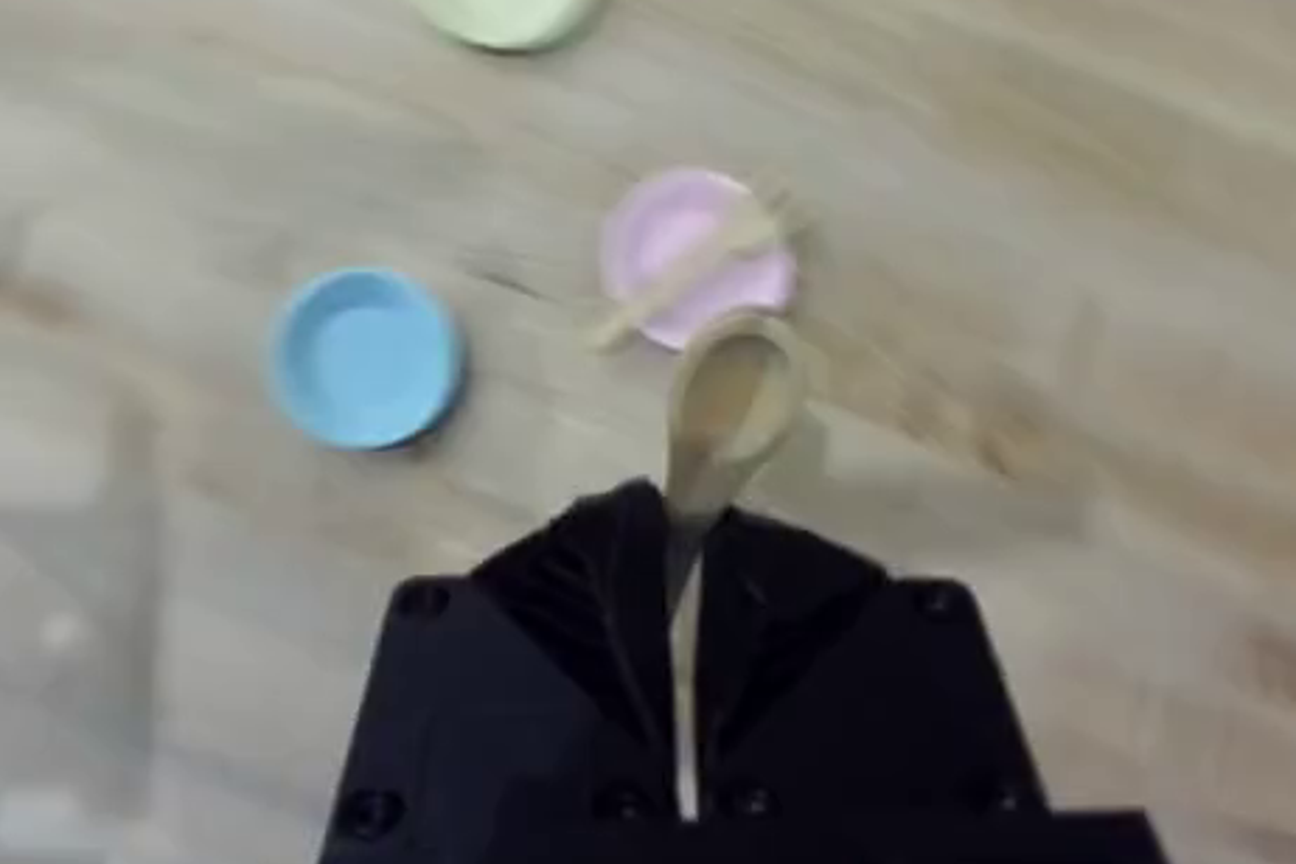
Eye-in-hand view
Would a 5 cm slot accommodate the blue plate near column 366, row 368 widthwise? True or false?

false

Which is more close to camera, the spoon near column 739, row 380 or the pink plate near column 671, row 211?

the spoon

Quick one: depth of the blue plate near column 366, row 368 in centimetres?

44.5 cm

